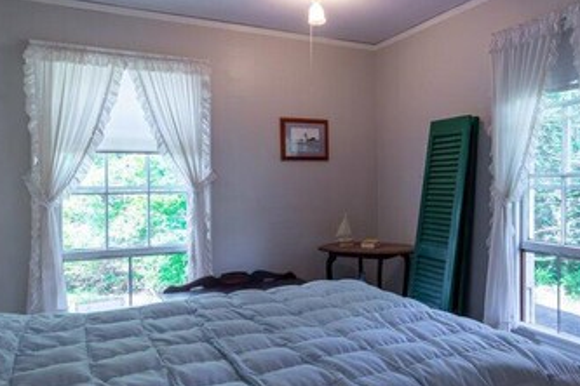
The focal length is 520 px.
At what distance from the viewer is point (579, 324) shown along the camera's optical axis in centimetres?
278

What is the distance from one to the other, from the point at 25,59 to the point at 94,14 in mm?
558

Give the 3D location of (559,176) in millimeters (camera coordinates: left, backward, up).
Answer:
(-1579, -2832, 97)

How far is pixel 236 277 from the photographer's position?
157 inches

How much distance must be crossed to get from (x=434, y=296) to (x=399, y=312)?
5.38 feet

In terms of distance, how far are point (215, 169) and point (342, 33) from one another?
61.0 inches

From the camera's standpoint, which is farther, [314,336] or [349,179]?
[349,179]

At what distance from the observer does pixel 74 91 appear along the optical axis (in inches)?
148

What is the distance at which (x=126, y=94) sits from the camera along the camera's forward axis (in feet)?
13.0

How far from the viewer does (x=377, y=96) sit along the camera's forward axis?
183 inches

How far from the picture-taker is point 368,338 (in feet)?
5.77

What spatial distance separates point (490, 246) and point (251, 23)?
2.49m

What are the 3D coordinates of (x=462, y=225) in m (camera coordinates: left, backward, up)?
(-1.20, -3.44, -0.22)

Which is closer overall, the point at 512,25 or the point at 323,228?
the point at 512,25

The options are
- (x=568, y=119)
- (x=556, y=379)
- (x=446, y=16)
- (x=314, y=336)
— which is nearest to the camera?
(x=556, y=379)

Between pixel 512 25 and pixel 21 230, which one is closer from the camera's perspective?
pixel 512 25

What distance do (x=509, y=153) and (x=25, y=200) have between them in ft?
10.4

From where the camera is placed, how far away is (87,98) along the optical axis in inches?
149

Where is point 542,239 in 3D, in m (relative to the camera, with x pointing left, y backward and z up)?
(-1.55, -2.98, -0.28)

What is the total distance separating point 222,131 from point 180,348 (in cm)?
263

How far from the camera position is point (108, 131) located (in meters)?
3.93

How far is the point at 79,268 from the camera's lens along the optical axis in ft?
12.9

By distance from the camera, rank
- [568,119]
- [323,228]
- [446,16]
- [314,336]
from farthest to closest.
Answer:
1. [323,228]
2. [446,16]
3. [568,119]
4. [314,336]
